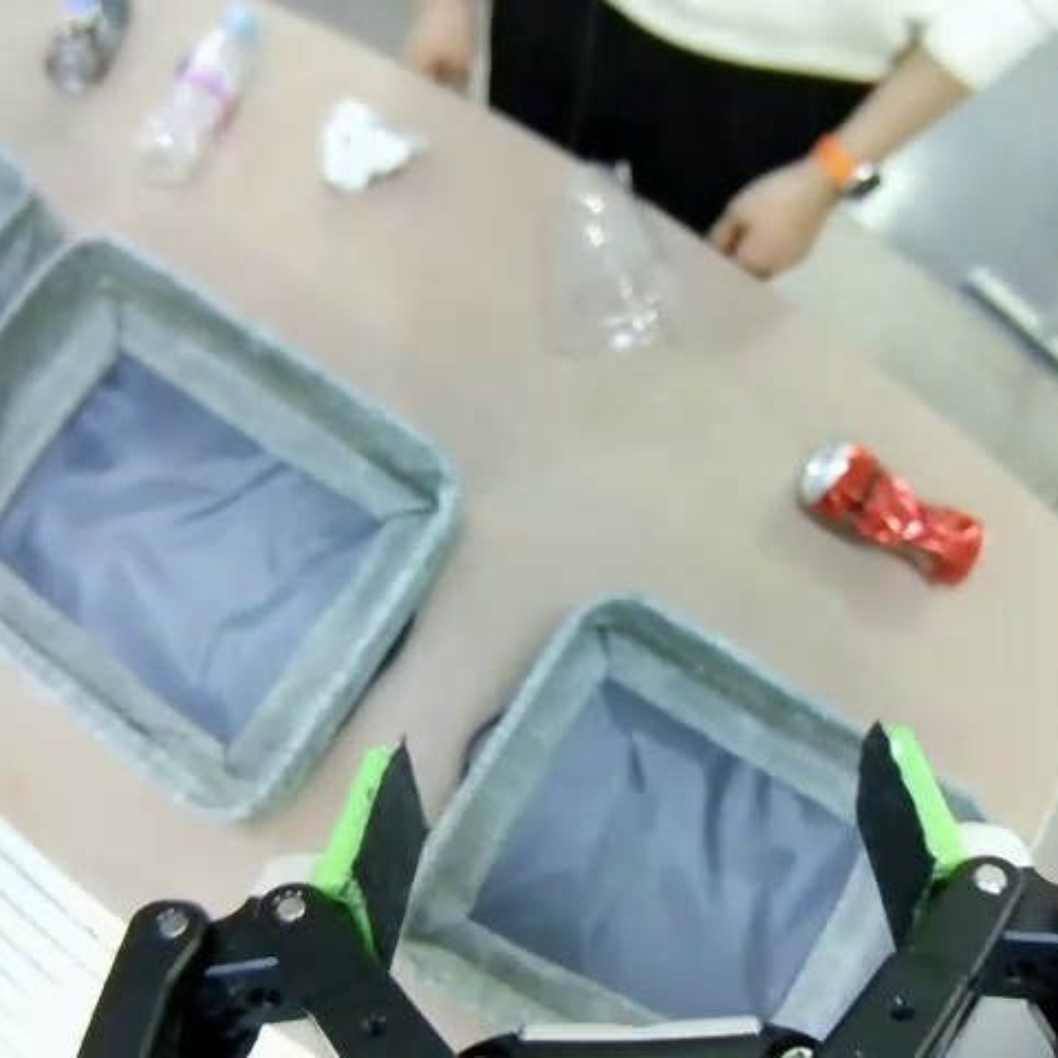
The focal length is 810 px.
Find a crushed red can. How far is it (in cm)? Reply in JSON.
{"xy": [849, 490], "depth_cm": 49.1}
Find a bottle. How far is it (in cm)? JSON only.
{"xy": [208, 89], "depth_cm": 46.8}
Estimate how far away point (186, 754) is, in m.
0.387
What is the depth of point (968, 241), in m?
1.923
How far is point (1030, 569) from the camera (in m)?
0.562
